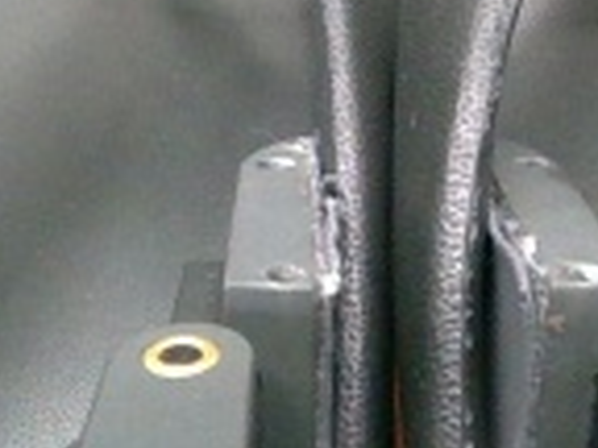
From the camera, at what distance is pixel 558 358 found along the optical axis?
79 mm

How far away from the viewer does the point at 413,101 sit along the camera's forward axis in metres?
0.099

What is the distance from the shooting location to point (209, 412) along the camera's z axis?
68 millimetres

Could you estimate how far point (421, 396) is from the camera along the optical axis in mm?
90

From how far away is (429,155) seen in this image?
9.3 centimetres

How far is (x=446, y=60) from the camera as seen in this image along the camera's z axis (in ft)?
0.308

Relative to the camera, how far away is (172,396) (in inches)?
2.72

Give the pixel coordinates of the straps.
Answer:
(375, 85)
